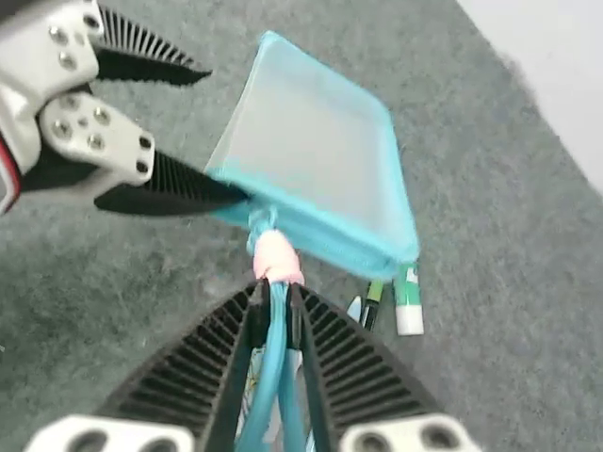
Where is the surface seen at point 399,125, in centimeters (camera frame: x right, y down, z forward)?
(8.2, -9.4, 39.5)

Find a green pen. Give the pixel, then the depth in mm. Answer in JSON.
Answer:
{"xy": [374, 295], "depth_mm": 330}

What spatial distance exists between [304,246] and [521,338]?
233mm

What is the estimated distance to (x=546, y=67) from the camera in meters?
0.428

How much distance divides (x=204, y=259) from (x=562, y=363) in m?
0.319

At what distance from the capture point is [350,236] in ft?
0.831

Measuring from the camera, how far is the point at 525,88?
45.2 cm

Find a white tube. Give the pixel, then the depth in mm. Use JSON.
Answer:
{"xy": [407, 303], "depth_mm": 326}

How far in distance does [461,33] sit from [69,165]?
43.4cm

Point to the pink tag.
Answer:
[275,257]

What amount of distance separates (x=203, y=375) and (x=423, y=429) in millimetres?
46

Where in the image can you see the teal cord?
(274, 378)

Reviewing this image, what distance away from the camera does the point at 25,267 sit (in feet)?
0.897

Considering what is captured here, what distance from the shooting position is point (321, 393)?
0.089m

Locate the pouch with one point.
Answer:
[320,152]

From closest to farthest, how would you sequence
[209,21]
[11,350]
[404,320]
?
1. [11,350]
2. [404,320]
3. [209,21]

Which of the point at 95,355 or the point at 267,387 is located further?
the point at 95,355

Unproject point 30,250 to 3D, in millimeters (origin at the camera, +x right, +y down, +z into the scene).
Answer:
(-182, 16, 277)

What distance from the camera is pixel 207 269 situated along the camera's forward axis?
30.6 cm

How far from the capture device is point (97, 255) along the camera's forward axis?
0.947 feet

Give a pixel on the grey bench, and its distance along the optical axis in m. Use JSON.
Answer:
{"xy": [490, 188], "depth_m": 0.404}

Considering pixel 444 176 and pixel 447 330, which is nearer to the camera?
pixel 447 330

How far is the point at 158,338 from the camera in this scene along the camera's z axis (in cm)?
28.6
